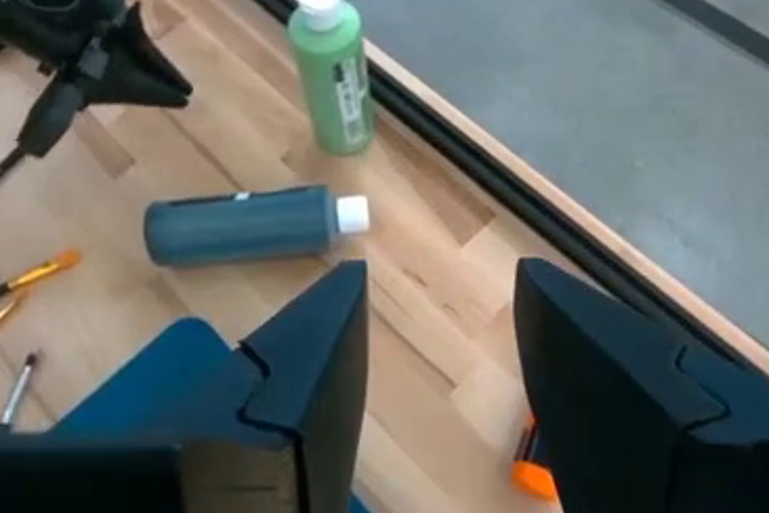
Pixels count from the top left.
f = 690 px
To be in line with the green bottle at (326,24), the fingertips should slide 2.2 in to the left.
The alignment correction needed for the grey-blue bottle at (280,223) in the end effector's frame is 3.6 in to the left and 5.9 in down.
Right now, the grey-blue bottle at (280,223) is 15.5 in from the gripper tips.
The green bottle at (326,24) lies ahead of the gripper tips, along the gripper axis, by 14.7 in.
